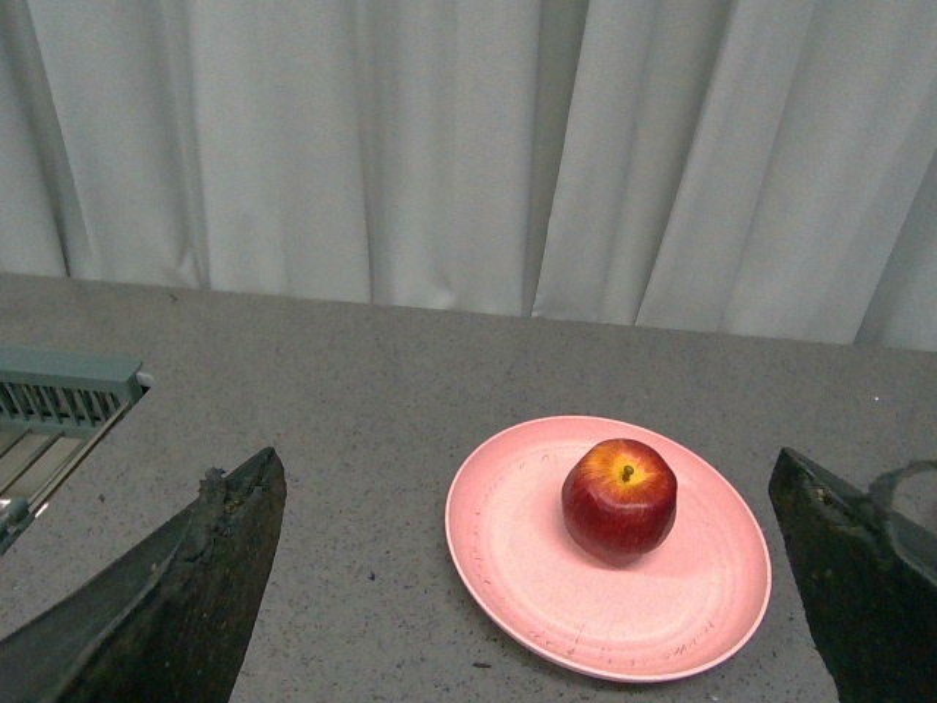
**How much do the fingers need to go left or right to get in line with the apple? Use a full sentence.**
I need to move sideways to line up with the apple, and the move is 9.1 cm right.

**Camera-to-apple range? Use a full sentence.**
The apple has a depth from the camera of 38.4 cm.

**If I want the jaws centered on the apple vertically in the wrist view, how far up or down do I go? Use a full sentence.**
Aligning the fingers with the apple, as seen in the wrist camera, takes a vertical move of 19.8 cm down.

